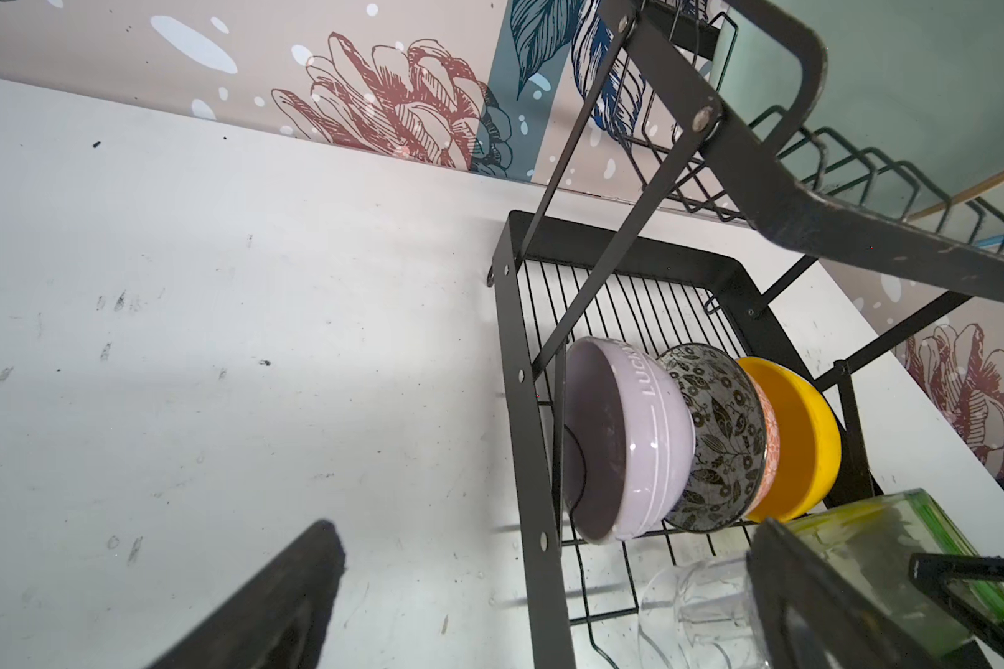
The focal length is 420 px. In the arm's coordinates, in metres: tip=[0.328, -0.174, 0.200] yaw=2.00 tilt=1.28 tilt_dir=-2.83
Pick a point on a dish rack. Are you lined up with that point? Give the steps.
Dish rack: at (575, 304)
Where the gripper would land if lowered vertically: (409, 663)
Gap right in the picture ≈ 0.042 m
Gap up in the picture ≈ 0.129 m
Picture right, in the arm's axes = (cos(yaw), sin(yaw)) = (cos(2.00), sin(2.00)) = (-0.416, 0.909)
Picture up, in the arm's axes = (-sin(yaw), cos(yaw)) = (-0.909, -0.416)
Move = gap right × picture right + gap up × picture up = 0.042 × (-0.416, 0.909) + 0.129 × (-0.909, -0.416) = (-0.135, -0.015) m
Goal = tip + move = (0.328, -0.174) + (-0.135, -0.015) = (0.193, -0.189) m
Length of the move = √((-0.135)² + (-0.015)²) = 0.136 m
Lined up (within 0.02 m)? 0.136 ≥ 0.02, so no
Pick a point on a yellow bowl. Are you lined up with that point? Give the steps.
Yellow bowl: at (808, 465)
Where the gripper would land if lowered vertically: (409, 663)
Gap right in the picture ≈ 0.221 m
Gap up in the picture ≈ 0.088 m
Picture right, in the arm's axes = (cos(yaw), sin(yaw)) = (cos(2.00), sin(2.00)) = (-0.416, 0.909)
Picture up, in the arm's axes = (-sin(yaw), cos(yaw)) = (-0.909, -0.416)
Move = gap right × picture right + gap up × picture up = 0.221 × (-0.416, 0.909) + 0.088 × (-0.909, -0.416) = (-0.172, 0.164) m
Goal = tip + move = (0.328, -0.174) + (-0.172, 0.164) = (0.156, -0.010) m
Length of the move = √((-0.172)² + 0.164²) = 0.238 m
Lined up (within 0.02 m)? 0.238 ≥ 0.02, so no
